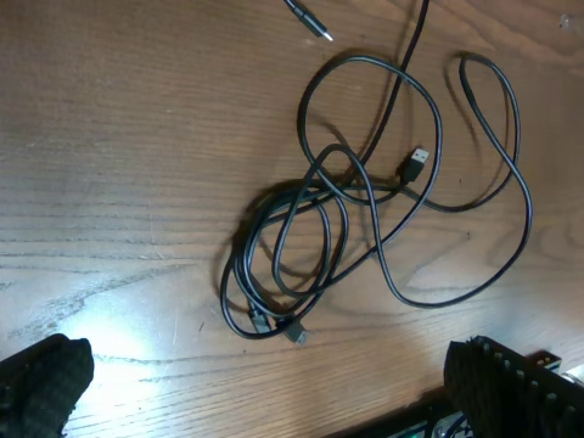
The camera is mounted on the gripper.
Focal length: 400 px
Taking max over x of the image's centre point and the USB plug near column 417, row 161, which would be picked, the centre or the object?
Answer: the object
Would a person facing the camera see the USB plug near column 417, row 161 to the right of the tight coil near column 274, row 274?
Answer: no
